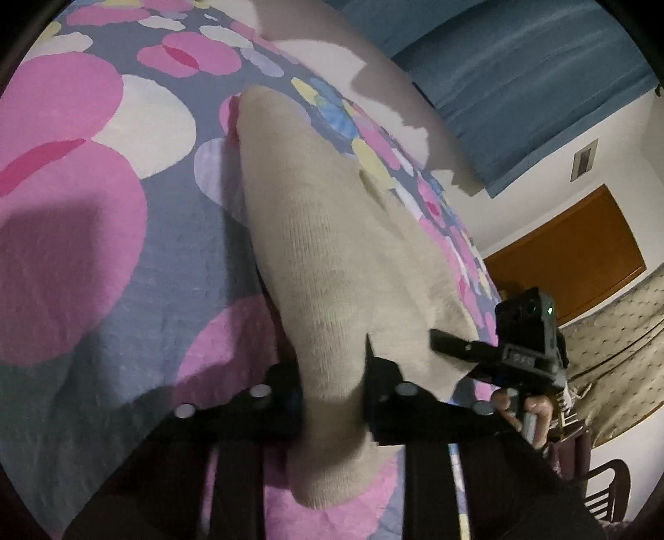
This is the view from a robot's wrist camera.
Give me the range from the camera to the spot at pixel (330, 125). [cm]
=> Roughly 33.1 cm from the viewpoint.
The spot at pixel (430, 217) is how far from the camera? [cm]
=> Approximately 49.5 cm.
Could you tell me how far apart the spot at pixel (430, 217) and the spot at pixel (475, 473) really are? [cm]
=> Best guess: 51.2 cm.
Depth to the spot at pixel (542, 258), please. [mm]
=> It's about 1627 mm away.
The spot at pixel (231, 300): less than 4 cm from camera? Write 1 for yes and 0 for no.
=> 0
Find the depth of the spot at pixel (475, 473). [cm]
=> Close to 4.5 cm.
